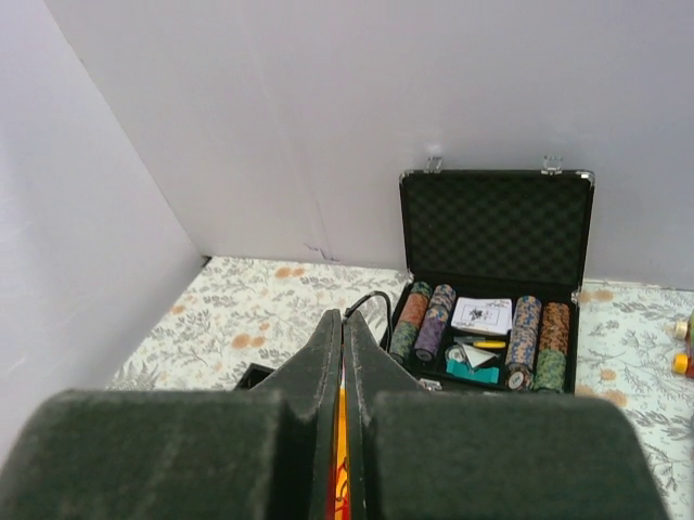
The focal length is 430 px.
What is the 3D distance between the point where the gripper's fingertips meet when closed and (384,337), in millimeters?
608

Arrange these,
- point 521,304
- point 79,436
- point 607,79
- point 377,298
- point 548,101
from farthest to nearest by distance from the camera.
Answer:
point 377,298
point 521,304
point 548,101
point 607,79
point 79,436

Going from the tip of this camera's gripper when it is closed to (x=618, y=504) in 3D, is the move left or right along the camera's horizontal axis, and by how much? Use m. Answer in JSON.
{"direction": "right", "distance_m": 0.020}

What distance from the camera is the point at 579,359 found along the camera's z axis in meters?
0.654

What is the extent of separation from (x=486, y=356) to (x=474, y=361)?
22mm

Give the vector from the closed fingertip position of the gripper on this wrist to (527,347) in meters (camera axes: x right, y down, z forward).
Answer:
(0.274, 0.106, 0.492)

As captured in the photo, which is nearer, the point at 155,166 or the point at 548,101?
the point at 548,101

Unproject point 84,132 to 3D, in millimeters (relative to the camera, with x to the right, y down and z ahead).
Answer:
(-530, -266, 848)

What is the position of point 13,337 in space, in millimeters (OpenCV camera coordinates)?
(-596, 130, 752)

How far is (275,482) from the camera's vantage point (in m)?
0.036

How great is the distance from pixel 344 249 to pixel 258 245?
23.0 centimetres

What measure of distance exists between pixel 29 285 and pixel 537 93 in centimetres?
91.4

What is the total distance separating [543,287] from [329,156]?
0.447 meters

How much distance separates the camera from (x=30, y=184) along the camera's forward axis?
0.766 m

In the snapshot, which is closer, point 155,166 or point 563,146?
point 563,146

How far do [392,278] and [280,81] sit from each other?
1.423 ft

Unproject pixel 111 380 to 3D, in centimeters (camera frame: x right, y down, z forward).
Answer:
(-48.6, 23.9, 86.9)

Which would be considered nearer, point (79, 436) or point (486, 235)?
point (79, 436)

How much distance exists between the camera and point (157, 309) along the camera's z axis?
40.78 inches

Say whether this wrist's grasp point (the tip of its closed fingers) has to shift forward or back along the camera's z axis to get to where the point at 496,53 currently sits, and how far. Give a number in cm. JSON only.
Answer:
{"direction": "forward", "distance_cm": 43.9}

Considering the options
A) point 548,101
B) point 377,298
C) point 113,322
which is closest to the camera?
point 548,101

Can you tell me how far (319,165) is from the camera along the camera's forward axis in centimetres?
82.2

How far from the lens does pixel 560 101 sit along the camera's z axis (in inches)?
23.60

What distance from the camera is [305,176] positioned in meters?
0.852

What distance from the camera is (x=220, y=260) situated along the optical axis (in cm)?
110.0

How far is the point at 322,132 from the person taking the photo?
771 millimetres

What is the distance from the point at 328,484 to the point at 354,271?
0.875 metres
